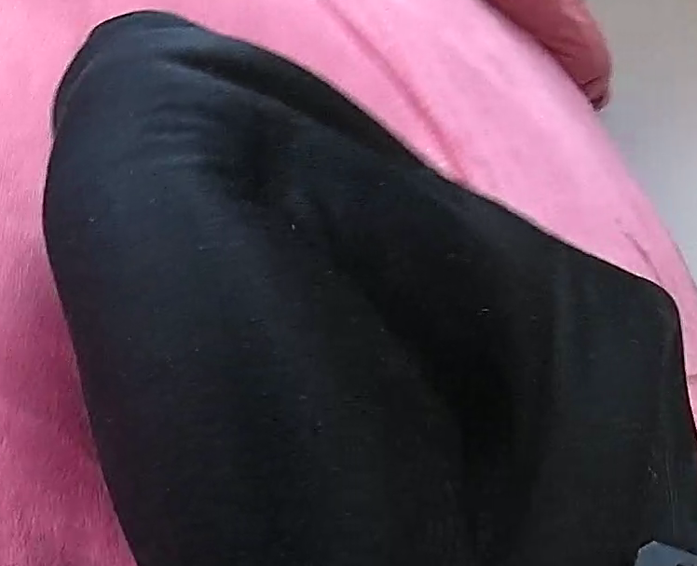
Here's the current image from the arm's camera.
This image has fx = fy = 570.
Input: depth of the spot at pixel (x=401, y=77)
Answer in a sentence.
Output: The spot at pixel (x=401, y=77) is at a depth of 42.8 cm.
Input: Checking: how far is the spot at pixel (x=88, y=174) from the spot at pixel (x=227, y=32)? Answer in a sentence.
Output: Measured in 3D, the distance from the spot at pixel (x=88, y=174) to the spot at pixel (x=227, y=32) is 22.4 cm.
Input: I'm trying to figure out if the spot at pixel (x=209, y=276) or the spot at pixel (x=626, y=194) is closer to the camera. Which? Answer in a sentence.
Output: Between the spot at pixel (x=209, y=276) and the spot at pixel (x=626, y=194), the one more in the foreground is the spot at pixel (x=209, y=276).
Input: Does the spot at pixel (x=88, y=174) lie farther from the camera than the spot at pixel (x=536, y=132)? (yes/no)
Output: No.
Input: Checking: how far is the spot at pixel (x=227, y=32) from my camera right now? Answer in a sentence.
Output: The spot at pixel (x=227, y=32) lies at roughly 29.8 cm from the camera.
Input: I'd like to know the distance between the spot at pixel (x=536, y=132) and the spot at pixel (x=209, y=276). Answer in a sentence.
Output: The spot at pixel (x=536, y=132) and the spot at pixel (x=209, y=276) sit about 64.5 cm from each other.
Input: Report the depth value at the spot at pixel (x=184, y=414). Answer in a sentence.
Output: The spot at pixel (x=184, y=414) appears at a camera distance of 8.3 cm.
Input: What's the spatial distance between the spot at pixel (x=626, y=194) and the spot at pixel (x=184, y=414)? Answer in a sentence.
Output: The straight-line distance between the spot at pixel (x=626, y=194) and the spot at pixel (x=184, y=414) is 104.8 cm.
